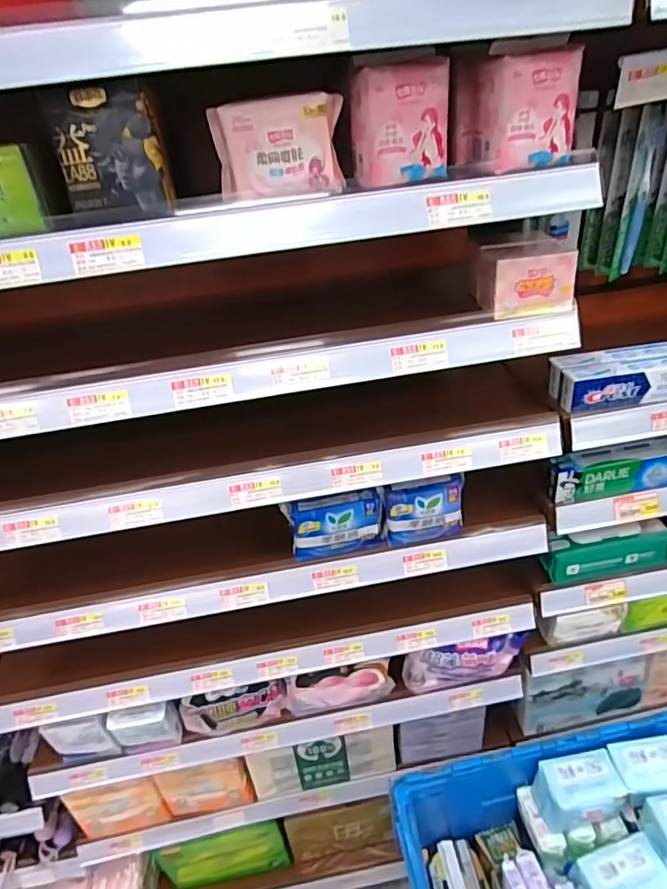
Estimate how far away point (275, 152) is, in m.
0.493
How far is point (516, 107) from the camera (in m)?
0.513
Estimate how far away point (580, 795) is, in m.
0.803
